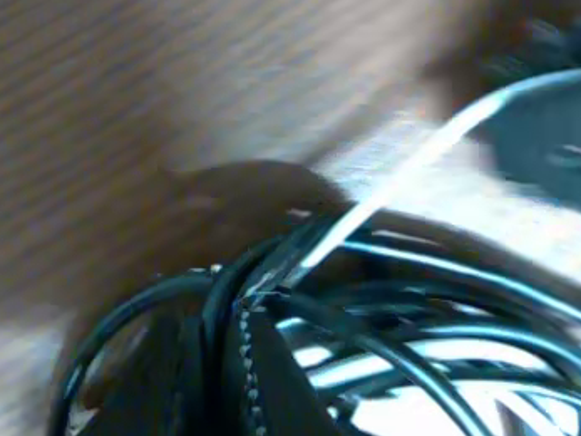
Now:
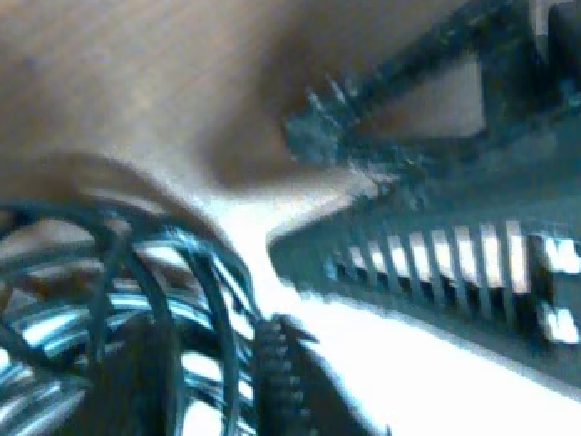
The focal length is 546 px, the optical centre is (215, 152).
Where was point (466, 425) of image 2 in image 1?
out of view
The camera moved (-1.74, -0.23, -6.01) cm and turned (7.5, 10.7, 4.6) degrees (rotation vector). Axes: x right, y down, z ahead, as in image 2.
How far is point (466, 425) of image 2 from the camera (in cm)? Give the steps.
Match in image 1: out of view, so can't triangulate
Depth ≈ 20.0 cm
